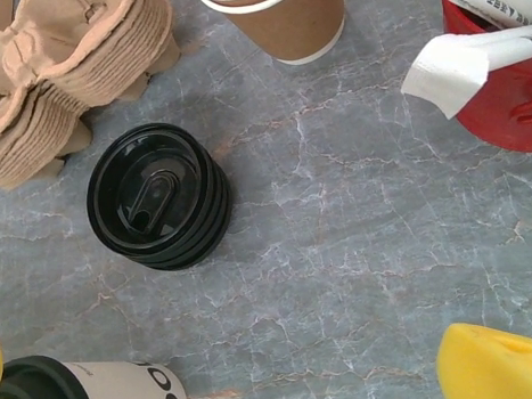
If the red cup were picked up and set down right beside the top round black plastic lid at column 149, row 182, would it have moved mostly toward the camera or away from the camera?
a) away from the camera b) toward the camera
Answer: a
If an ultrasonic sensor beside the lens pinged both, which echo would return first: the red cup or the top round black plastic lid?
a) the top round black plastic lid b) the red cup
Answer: b
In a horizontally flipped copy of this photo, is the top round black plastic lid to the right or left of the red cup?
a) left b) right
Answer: b
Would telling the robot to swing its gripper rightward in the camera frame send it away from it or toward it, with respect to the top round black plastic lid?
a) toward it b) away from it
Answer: b
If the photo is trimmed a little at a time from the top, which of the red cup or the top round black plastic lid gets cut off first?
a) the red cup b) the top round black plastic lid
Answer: a
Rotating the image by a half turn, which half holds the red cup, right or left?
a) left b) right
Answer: a
